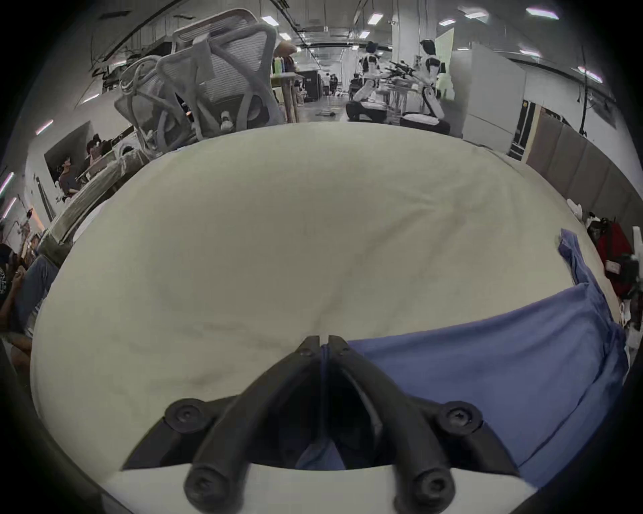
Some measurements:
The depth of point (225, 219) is 0.22m.
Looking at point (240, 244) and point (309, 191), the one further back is point (309, 191).
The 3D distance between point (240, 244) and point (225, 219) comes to 0.06m.
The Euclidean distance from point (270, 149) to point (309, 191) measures 0.24m.
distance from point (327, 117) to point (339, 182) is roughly 3.79m
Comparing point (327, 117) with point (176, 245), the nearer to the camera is point (176, 245).
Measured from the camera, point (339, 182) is 0.26m away.
